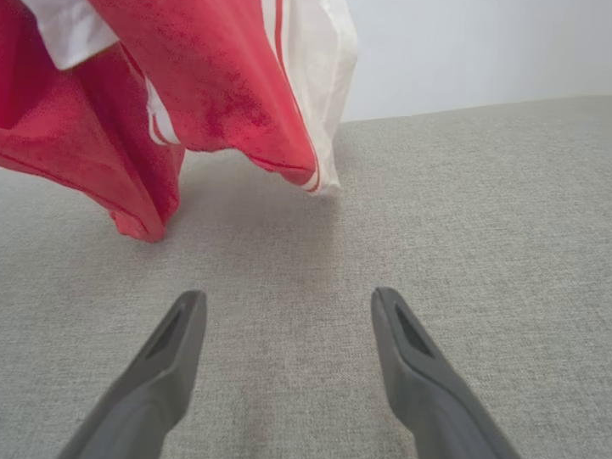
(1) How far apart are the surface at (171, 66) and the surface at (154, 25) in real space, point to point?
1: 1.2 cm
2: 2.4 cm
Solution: 1
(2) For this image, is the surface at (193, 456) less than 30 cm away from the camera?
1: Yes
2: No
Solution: 1
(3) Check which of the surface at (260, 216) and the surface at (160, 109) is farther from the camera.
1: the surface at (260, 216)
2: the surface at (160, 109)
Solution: 1
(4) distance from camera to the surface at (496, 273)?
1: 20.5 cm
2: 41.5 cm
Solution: 1
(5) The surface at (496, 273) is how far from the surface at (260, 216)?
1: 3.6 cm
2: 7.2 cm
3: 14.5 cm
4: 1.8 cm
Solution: 3
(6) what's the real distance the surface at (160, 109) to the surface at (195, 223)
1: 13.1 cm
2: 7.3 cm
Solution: 1
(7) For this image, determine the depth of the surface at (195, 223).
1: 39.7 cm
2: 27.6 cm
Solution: 2
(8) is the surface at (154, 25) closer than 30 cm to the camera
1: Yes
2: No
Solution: 1
